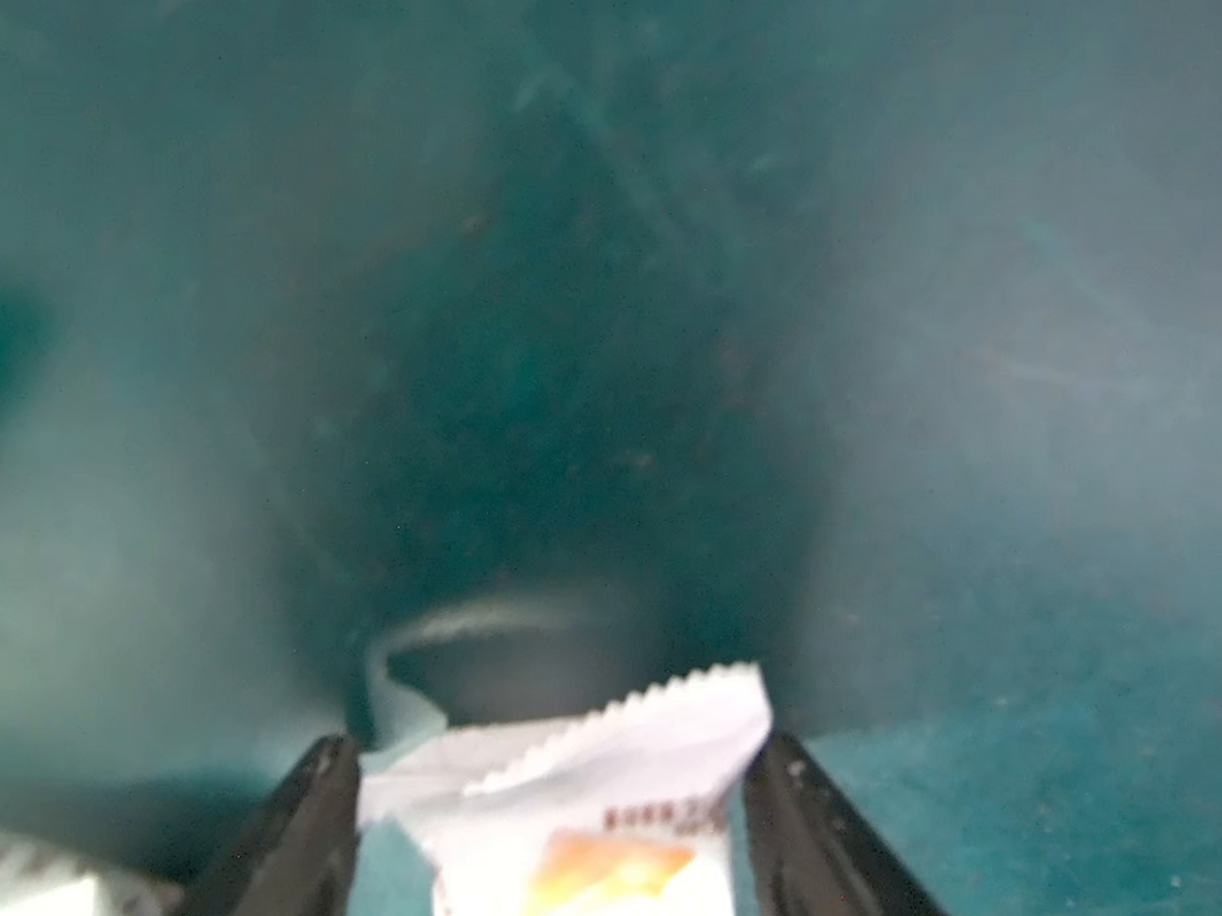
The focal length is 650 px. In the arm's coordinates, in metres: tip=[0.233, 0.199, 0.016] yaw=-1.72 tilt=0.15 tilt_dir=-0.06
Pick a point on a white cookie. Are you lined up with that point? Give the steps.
White cookie: at (596, 850)
Spot straight below the gripper: (540, 782)
Offset right in the image: about 0.008 m
Offset up in the image: about 0.000 m
Image right, in the arm's axes = (cos(yaw), sin(yaw)) = (cos(-1.72), sin(-1.72)) = (-0.149, -0.989)
Image up, in the arm's axes = (-sin(yaw), cos(yaw)) = (0.989, -0.149)
Move = offset right * image right + offset up * image up = 0.008 * (-0.149, -0.989) + 0.000 * (0.989, -0.149) = (-0.001, -0.008) m
Target = tip + move = (0.233, 0.199) + (-0.001, -0.008) = (0.232, 0.191) m
Length of the move = sqrt((-0.001)^2 + (-0.008)^2) = 0.008 m
Lined up (within 0.02 m)? 0.008 < 0.02, so yes
